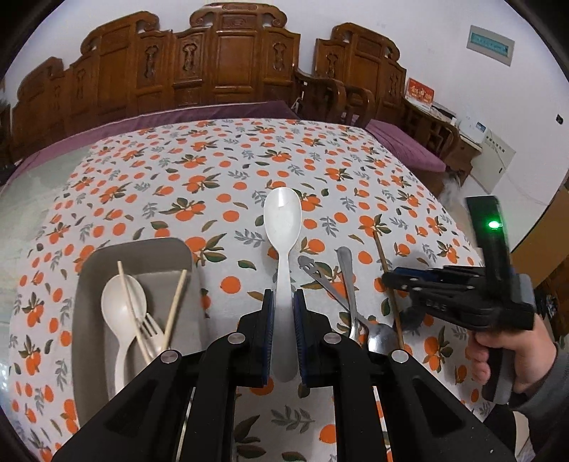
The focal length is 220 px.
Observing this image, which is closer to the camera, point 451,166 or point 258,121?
point 258,121

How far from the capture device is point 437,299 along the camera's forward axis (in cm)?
14.2

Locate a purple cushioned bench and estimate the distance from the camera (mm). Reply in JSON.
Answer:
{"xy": [405, 149], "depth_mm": 847}

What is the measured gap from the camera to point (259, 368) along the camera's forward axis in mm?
67

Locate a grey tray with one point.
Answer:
[90, 284]

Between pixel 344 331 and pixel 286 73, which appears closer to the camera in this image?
pixel 344 331

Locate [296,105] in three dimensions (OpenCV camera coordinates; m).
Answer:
(0.063, -0.696, 0.963)

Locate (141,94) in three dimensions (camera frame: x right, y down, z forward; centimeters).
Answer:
(-76.8, -79.2, 78.6)

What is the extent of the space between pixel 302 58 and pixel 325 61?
14.2 cm

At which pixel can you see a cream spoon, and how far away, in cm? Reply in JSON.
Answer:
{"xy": [122, 313], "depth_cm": 15.6}

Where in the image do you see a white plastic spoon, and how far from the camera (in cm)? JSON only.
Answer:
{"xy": [283, 227], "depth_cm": 16.9}

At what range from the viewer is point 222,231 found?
0.878ft

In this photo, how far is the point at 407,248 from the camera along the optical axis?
29.9cm

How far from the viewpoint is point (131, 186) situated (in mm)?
302

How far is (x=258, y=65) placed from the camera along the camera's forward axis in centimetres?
89.2

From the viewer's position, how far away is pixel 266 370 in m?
0.068

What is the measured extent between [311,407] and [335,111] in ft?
2.613

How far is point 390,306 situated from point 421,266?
0.101 m

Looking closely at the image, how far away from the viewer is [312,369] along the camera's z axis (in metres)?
0.068

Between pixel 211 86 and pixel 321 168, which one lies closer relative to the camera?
pixel 321 168

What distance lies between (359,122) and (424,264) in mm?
670
